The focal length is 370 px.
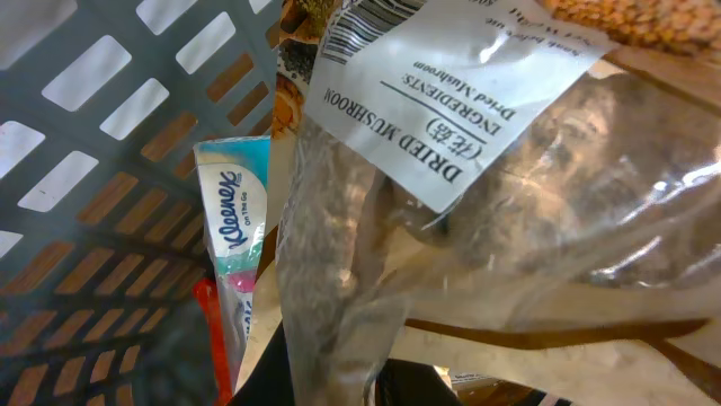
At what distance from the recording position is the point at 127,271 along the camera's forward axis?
200 millimetres

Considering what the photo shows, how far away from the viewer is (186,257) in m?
0.241

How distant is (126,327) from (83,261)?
0.283ft

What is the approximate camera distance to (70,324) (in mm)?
189

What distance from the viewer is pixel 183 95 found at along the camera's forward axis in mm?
156

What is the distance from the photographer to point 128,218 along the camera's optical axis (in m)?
0.177

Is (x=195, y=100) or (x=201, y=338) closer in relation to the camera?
(x=195, y=100)

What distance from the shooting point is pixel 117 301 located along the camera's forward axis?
0.210 m

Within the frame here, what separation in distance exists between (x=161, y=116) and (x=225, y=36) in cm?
4.4

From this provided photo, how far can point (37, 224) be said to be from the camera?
139 mm

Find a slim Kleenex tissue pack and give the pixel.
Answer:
(234, 214)

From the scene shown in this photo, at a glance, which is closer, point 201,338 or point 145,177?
point 145,177

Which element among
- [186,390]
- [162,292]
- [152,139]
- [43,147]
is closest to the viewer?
[43,147]

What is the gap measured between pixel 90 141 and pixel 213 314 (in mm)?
162

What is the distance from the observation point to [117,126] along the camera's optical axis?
0.461 ft

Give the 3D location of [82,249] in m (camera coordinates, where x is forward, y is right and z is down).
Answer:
(0.165, -0.127, 0.021)

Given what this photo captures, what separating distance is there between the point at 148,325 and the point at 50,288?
103 millimetres

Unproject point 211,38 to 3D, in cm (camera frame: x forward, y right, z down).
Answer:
(14.9, -6.2, -6.8)
